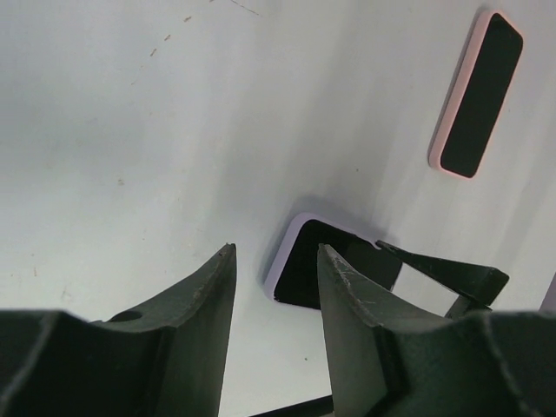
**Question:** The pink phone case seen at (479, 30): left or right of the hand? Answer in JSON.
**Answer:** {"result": "right"}

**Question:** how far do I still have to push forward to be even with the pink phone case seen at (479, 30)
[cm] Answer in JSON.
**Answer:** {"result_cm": 23.5}

